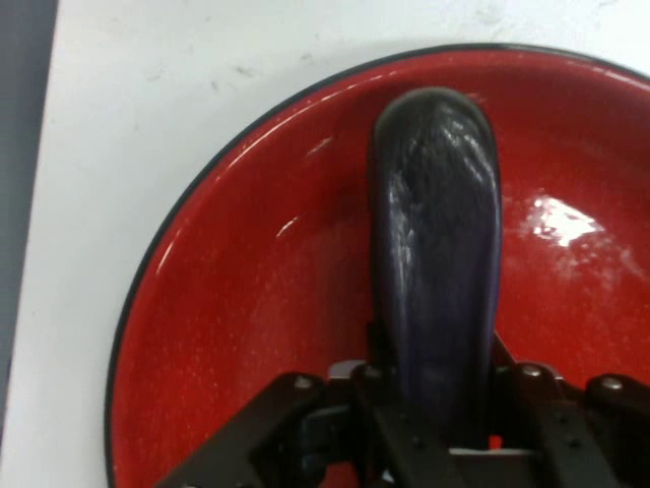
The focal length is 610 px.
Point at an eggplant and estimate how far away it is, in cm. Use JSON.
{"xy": [437, 255], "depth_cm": 15.6}
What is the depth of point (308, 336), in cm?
23.7
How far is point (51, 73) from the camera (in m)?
0.263
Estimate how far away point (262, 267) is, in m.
0.239
